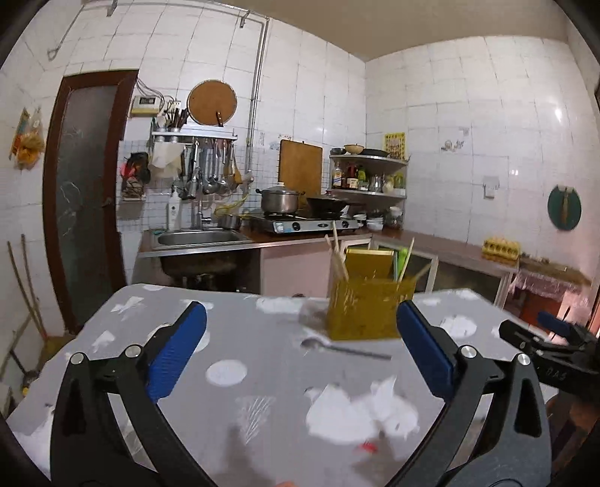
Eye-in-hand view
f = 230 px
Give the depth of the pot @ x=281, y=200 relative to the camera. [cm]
~140.9 cm
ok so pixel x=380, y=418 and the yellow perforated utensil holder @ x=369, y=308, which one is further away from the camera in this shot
The yellow perforated utensil holder @ x=369, y=308
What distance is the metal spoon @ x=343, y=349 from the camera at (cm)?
~37.7 cm
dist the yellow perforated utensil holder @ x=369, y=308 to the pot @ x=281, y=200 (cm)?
~110.2 cm
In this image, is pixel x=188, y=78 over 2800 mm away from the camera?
No
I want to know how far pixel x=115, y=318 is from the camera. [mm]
~342 mm
